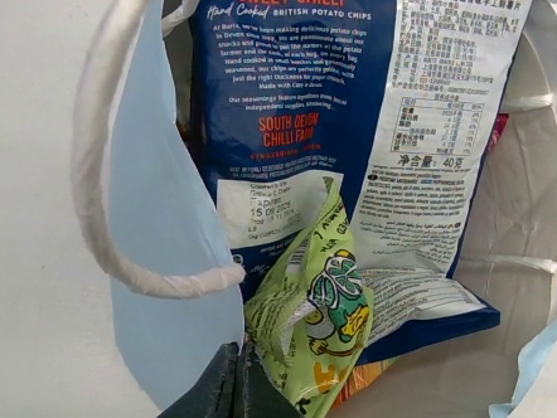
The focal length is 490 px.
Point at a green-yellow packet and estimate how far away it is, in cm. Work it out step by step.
Position in the image: (318, 302)
Opposite edges: (271, 269), (370, 331)
Size in the image = √((370 − 271)² + (331 − 269)²) = 117 px
Actual size ≈ 4.3 cm
Distance = focal length × actual size / size in the image = 490 × 4.3 / 117 = 18.0 cm
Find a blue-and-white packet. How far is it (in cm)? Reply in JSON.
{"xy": [363, 113], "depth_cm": 18.4}
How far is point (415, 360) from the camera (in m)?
0.236
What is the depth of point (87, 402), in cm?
35.9
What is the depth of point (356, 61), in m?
0.176
